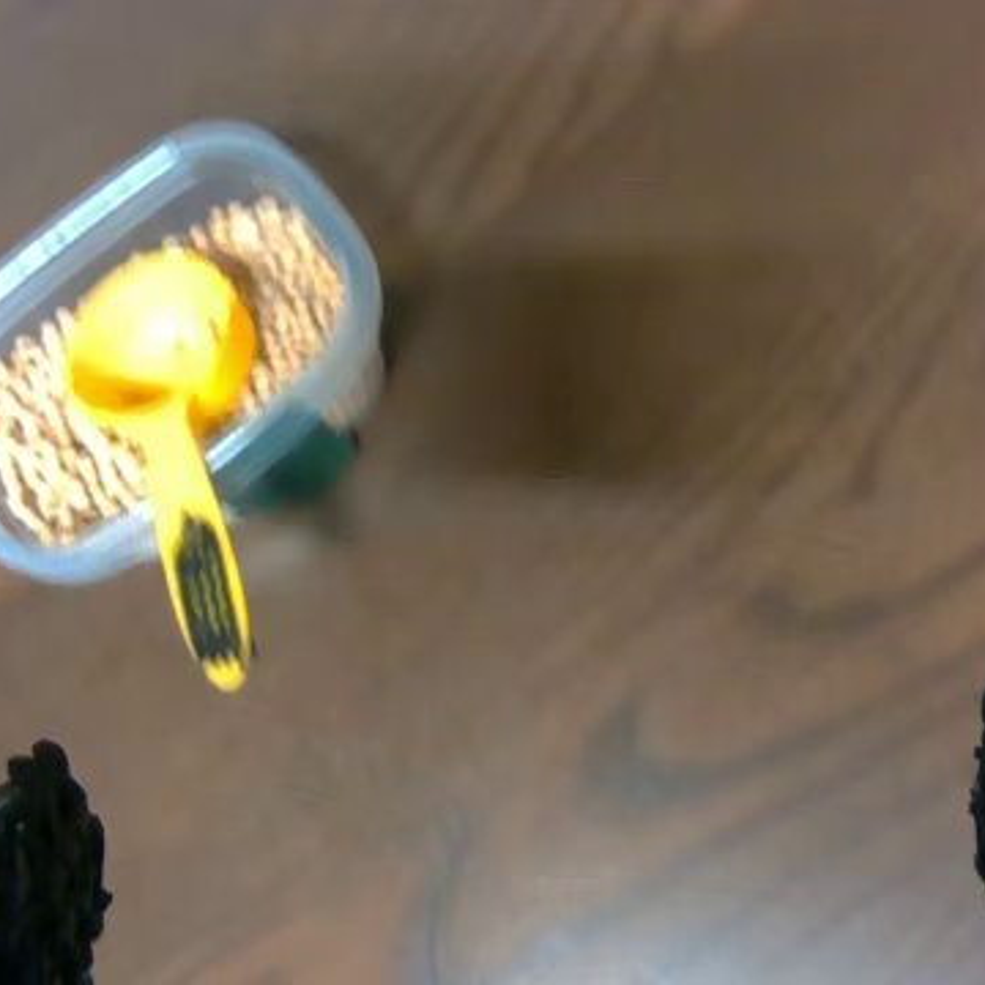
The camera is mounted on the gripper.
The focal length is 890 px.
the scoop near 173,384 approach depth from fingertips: 22.6 cm
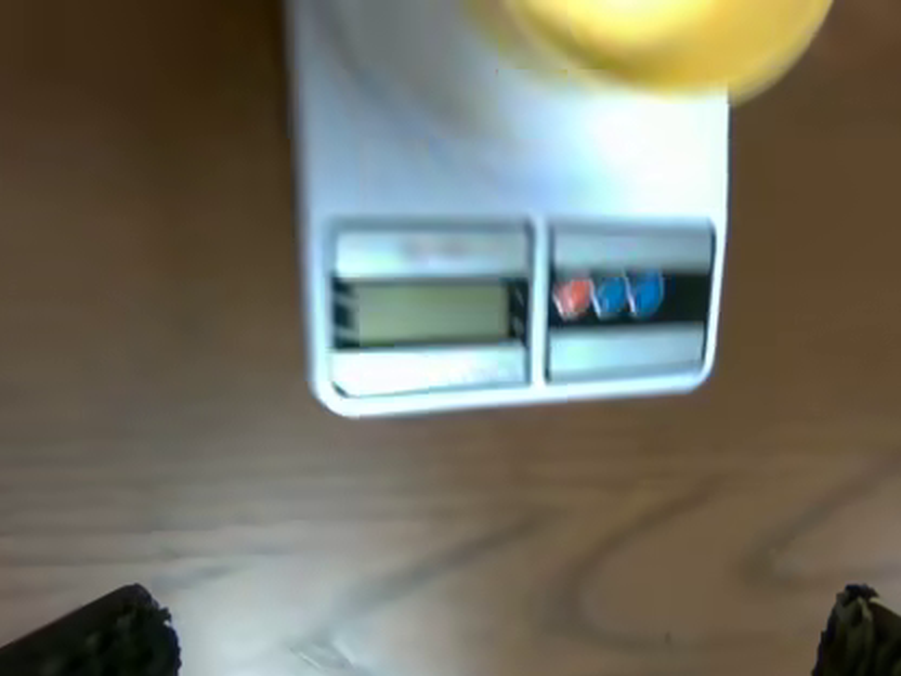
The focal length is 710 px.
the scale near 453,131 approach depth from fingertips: 16.6 cm
